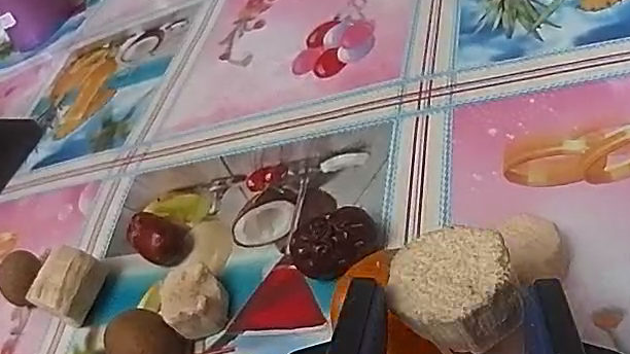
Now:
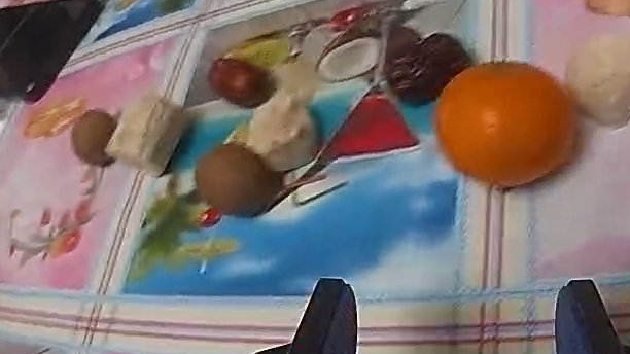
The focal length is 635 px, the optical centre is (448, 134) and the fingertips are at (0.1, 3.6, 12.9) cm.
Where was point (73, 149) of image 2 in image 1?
out of view
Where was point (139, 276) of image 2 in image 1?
out of view
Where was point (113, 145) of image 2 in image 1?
[33, 294]
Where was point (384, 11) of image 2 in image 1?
[301, 172]
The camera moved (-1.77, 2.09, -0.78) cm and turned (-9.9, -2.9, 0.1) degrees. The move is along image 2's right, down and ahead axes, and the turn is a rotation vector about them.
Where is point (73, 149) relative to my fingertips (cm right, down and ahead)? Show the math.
In image 1: out of view, so can't triangulate
Depth by eye ≈ 23.7 cm
Right of the camera ≈ -16.0 cm
Down from the camera ≈ 0.7 cm
From the fingertips = (right, down, depth) - fingertips = (-16.0, 0.7, 23.7) - (0.1, 3.6, 12.9) = (-16.1, -2.9, 10.8) cm
Would the fingertips close on that exact spot? no
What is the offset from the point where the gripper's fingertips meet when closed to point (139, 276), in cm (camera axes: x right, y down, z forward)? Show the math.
In image 1: out of view, so can't triangulate
Depth by eye ≈ 20.1 cm
Right of the camera ≈ -10.9 cm
Down from the camera ≈ 5.0 cm
From the fingertips = (right, down, depth) - fingertips = (-10.9, 5.0, 20.1) - (0.1, 3.6, 12.9) = (-11.0, 1.4, 7.2) cm
Would the fingertips close on that exact spot? no
